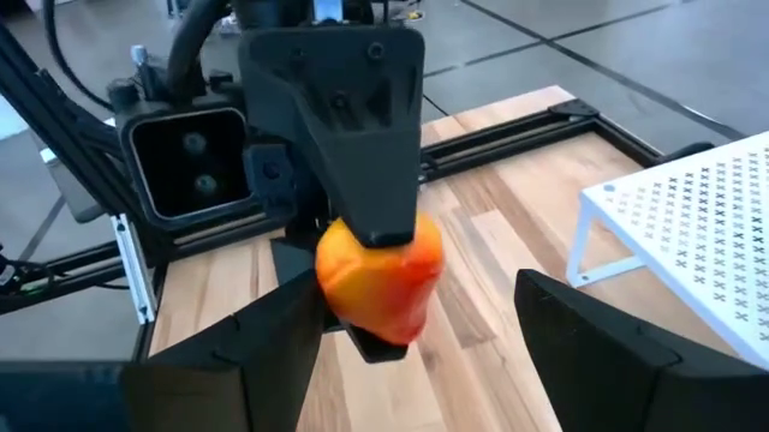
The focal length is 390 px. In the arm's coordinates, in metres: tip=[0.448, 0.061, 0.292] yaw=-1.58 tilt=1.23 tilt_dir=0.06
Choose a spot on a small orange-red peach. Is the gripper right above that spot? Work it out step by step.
Small orange-red peach: at (377, 279)
Going straight down, the gripper lands at: (421, 283)
Offset right in the picture ≈ -0.009 m
Offset up in the picture ≈ -0.013 m
Picture right, in the arm's axes = (cos(yaw), sin(yaw)) = (cos(-1.58), sin(-1.58)) = (-0.009, -1.000)
Picture up, in the arm's axes = (-sin(yaw), cos(yaw)) = (1.000, -0.009)
Move = offset right × picture right + offset up × picture up = -0.009 × (-0.009, -1.000) + (-0.013) × (1.000, -0.009) = (-0.013, 0.009) m
New position = tip + move = (0.448, 0.061) + (-0.013, 0.009) = (0.435, 0.070) m
Length of the move = √((-0.013)² + 0.009²) = 0.016 m
Lined up (within 0.02 m)? 0.016 < 0.02, so yes
